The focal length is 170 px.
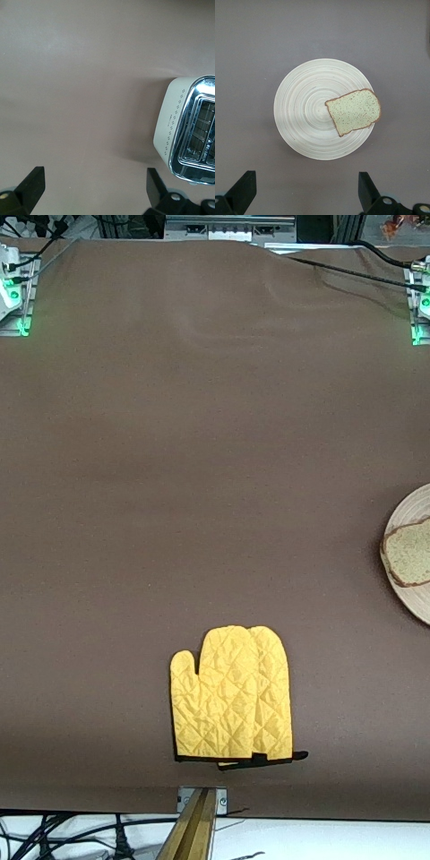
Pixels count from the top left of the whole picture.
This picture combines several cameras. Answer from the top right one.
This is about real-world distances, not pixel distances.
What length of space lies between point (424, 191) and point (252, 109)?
63.1 cm

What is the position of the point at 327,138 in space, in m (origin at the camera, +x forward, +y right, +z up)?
(0.539, 0.016, -0.095)

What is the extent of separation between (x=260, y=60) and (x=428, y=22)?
1.659ft

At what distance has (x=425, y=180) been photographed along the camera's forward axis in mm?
578

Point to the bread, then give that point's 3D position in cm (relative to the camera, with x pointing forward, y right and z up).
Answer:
[354, 112], at (50.0, 9.0, -1.4)

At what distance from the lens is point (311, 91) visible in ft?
1.71

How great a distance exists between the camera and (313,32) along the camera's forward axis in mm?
508

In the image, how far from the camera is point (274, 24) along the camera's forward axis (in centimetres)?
50.1

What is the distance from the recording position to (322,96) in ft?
1.73

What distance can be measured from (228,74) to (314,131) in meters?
0.31

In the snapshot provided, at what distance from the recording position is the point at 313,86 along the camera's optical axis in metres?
0.52

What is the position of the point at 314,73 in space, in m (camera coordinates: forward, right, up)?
(0.500, -0.024, 0.098)

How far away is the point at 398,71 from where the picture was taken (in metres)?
0.53

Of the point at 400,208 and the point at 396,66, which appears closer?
the point at 400,208

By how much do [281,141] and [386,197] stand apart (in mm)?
484

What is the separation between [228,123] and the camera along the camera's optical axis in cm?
53.9

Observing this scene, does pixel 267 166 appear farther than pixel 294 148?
Yes

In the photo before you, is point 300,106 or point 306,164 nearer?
point 300,106

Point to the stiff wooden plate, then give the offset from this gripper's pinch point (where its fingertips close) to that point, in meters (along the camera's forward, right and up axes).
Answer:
(304, 112), offset (0.368, -0.041, 0.050)
